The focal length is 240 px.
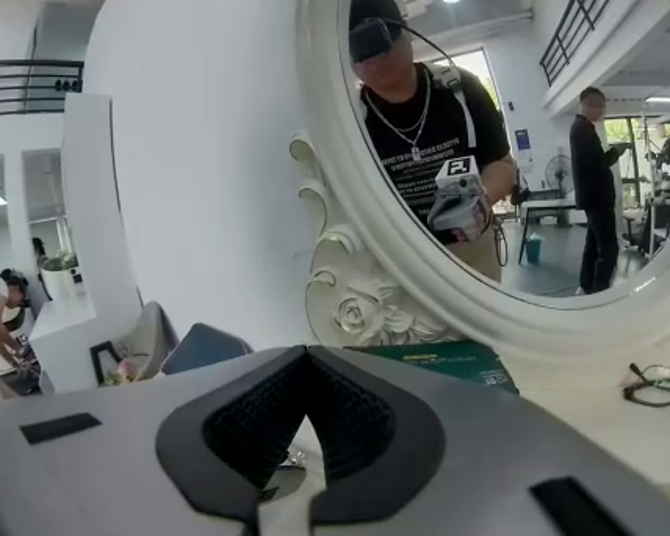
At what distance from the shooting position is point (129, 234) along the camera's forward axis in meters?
0.83

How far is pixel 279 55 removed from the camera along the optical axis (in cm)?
26.4

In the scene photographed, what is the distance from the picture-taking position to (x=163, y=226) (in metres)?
0.60

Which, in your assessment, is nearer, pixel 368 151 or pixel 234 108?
pixel 368 151

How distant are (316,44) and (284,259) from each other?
317 millimetres

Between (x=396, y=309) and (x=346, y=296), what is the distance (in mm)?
62

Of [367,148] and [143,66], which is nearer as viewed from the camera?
[367,148]

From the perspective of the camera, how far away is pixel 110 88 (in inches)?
26.17

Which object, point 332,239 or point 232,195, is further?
point 232,195

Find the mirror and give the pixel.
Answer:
(520, 91)

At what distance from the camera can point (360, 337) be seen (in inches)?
11.86

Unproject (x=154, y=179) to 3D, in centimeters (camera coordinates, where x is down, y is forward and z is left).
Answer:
(-25.0, 56.1, 54.5)

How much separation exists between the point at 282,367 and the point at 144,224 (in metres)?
0.90

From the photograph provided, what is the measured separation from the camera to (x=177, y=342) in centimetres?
80.2

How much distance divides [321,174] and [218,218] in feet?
0.94

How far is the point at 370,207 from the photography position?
0.24m

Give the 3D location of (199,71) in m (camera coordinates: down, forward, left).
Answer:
(-0.411, 0.347, 0.286)

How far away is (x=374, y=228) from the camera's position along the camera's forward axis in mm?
249
